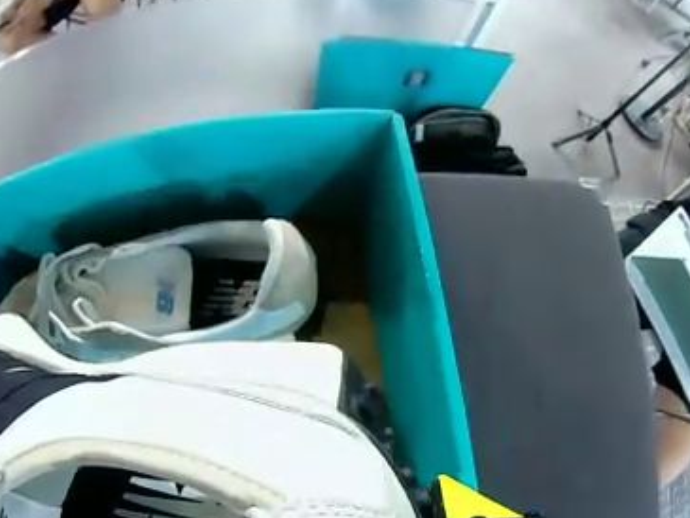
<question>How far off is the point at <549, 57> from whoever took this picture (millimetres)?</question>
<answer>I'd say 1692 millimetres.</answer>
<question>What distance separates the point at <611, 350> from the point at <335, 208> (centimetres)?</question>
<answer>It comes to 32.8 centimetres.</answer>
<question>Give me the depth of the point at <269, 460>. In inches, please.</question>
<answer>I'd estimate 2.7 inches.</answer>
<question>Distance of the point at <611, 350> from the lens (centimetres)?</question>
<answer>Estimated at 35.7 centimetres.</answer>
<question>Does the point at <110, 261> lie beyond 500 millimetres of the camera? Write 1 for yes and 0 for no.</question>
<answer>0</answer>
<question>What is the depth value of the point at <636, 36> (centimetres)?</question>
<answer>The depth is 209.5 centimetres.</answer>
